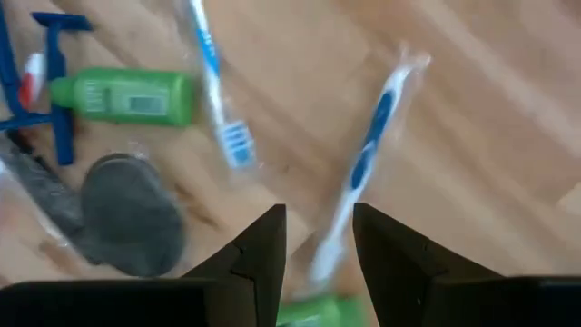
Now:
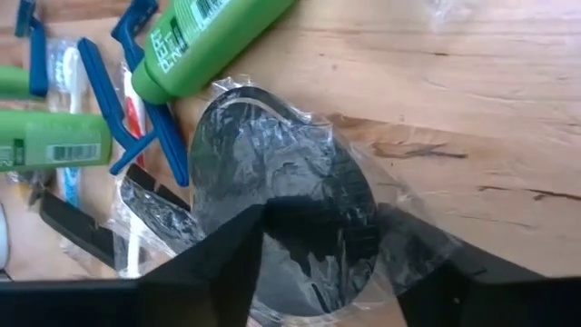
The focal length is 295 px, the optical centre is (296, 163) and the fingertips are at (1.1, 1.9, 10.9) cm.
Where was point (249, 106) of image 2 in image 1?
[142, 172]
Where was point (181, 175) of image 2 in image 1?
[64, 159]
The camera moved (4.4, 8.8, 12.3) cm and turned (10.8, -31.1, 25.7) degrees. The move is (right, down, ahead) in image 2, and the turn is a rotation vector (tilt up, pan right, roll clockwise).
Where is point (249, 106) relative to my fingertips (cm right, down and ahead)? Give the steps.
In image 1: (142, 172)
Lens distortion: small
Corrected for the turn = (142, 172) rotated by (-10.8, 31.1, -25.7) degrees = (337, 252)
Shift in y = 252 - 106 = 146 px
Pixels from centre = 252 - 163 = 89 px
Depth = (focal length * move down - pixels from centre * move ahead) / shift = (295 * 8.8 - 89 * 12.3) / 146 = (2596 - 1094.7) / 146 = 1501.3 / 146 = 10.3 cm
Right of the camera = (x - centre x) * depth / focal length = (249 - 296) * 10.3 / 295 = -1.6 cm
Down from the camera = (y - centre y) * depth / focal length = (106 - 163) * 10.3 / 295 = -2.0 cm
From the fingertips = (right, down, depth) - fingertips = (-1.6, -2.0, 10.3) - (1.1, 1.9, 10.9) = (-2.7, -3.9, -0.6) cm
Would the fingertips close on that exact spot? no
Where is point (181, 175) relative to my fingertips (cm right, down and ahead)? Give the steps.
In image 1: (64, 159)
Lens distortion: small
Corrected for the turn = (64, 159) rotated by (-10.8, 31.1, -25.7) degrees = (279, 262)
Shift in x = 279 - 181 = 98 px
Pixels from centre = 279 - 296 = -17 px
Depth = (focal length * move right - pixels from centre * move ahead) / shift = (295 * 4.4 - (-17) * 12.3) / 98 = (1298 - (-209.1)) / 98 = 1507.1 / 98 = 15.4 cm
Right of the camera = (x - centre x) * depth / focal length = (181 - 296) * 15.4 / 295 = -6.0 cm
Down from the camera = (y - centre y) * depth / focal length = (175 - 163) * 15.4 / 295 = 0.6 cm
From the fingertips = (right, down, depth) - fingertips = (-6.0, 0.6, 15.4) - (1.1, 1.9, 10.9) = (-7.1, -1.3, 4.5) cm
Would the fingertips close on that exact spot? no
